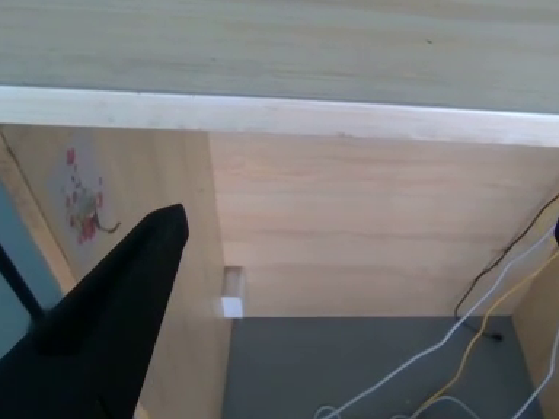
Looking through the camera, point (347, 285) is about 1125 millimeters away.
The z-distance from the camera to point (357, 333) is 1179 millimeters.
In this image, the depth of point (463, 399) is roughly 1063 millimeters.
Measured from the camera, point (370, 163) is 868 millimeters away.
